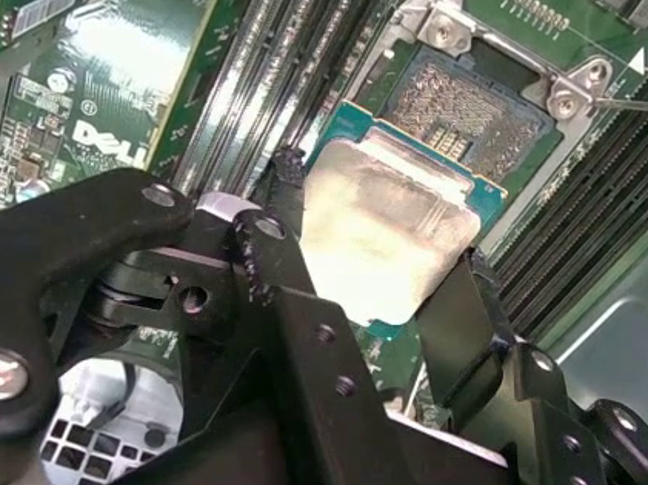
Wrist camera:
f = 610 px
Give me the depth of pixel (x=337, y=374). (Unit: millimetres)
approx. 80 millimetres
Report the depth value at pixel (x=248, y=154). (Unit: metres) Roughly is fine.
approx. 0.21 metres
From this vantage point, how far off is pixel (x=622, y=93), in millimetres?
approx. 195 millimetres
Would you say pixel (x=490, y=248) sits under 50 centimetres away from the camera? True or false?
true
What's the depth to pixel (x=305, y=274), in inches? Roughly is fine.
approx. 4 inches
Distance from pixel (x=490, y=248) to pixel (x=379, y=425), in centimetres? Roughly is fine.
approx. 16 centimetres
